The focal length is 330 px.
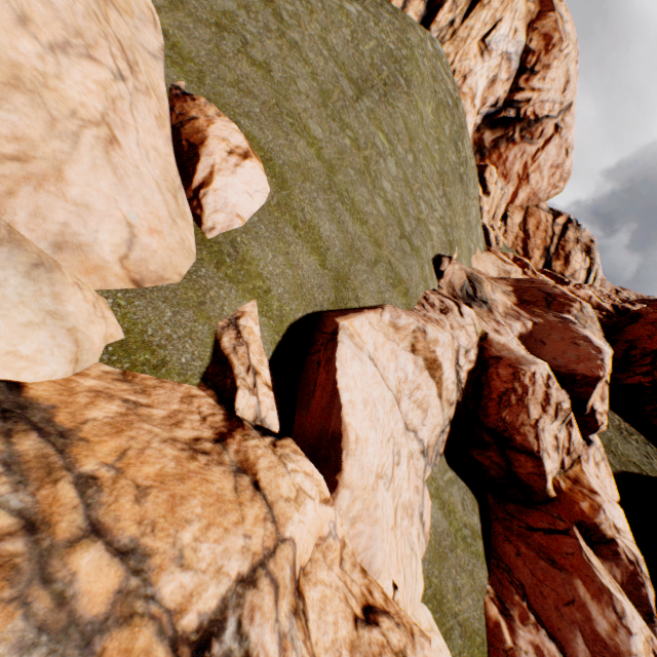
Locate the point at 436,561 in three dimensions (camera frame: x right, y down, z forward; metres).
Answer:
(3.46, 7.42, 10.48)

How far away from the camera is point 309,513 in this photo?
450 cm

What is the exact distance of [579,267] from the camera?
55062 mm

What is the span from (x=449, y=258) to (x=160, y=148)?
1385cm

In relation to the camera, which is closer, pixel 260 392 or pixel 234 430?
pixel 234 430

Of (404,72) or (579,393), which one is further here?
(404,72)

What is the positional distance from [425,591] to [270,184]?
1258 cm

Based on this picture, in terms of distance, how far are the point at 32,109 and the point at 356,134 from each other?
40.0 feet

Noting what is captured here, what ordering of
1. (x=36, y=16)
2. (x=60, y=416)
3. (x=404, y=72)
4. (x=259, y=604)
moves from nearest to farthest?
(x=259, y=604)
(x=60, y=416)
(x=36, y=16)
(x=404, y=72)

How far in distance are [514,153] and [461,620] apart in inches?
2255

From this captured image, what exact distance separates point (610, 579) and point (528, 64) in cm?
5078

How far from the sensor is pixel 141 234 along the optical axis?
5.67 metres

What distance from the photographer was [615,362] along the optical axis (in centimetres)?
3169

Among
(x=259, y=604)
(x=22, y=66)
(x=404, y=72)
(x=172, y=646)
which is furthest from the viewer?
(x=404, y=72)

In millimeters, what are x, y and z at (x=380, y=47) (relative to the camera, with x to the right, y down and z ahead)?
(2959, -16025, 18750)

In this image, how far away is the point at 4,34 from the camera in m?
4.42

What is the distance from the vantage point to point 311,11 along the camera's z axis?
49.3 ft

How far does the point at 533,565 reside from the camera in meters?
11.9

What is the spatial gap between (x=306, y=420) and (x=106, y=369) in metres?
4.00

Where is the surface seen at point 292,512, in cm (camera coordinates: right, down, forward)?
(-47, 236, 421)

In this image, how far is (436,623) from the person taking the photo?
30.7ft

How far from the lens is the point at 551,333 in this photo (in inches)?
660

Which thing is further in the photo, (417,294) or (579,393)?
(579,393)
